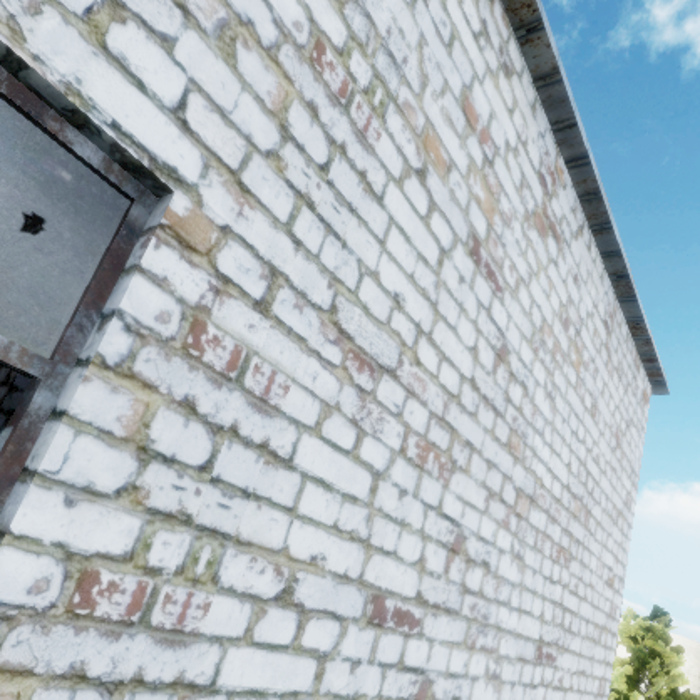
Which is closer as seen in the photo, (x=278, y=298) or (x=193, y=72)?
(x=193, y=72)

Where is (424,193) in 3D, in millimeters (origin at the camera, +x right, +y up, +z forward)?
(599, 1221, 4446)

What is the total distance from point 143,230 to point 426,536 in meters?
3.15

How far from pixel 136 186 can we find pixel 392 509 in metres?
2.73

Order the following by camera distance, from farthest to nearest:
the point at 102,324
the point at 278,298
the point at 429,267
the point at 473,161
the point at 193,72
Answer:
the point at 473,161
the point at 429,267
the point at 278,298
the point at 193,72
the point at 102,324

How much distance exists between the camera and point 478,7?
17.1ft

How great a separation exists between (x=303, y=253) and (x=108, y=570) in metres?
2.05

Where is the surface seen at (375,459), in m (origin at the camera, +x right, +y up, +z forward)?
(0.19, -0.81, 3.84)

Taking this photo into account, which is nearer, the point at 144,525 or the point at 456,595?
the point at 144,525

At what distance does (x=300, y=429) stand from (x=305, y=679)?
160cm

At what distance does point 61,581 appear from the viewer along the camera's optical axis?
7.12 ft

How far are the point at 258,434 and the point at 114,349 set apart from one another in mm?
935

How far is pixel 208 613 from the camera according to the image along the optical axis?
8.85 ft

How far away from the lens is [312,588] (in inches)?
129

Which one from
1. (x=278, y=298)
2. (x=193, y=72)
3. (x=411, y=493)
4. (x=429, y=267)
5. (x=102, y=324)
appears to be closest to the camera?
(x=102, y=324)

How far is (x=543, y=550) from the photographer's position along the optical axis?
6365mm

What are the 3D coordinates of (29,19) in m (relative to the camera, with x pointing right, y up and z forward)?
(-1.24, 1.26, 2.27)

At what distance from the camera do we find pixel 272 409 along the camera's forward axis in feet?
10.2

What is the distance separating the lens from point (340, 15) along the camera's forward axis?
12.2 feet

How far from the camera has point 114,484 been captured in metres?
2.38

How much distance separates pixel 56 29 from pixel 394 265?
2.41 meters

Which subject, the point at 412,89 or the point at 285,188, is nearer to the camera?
the point at 285,188

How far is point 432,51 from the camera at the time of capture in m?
4.60
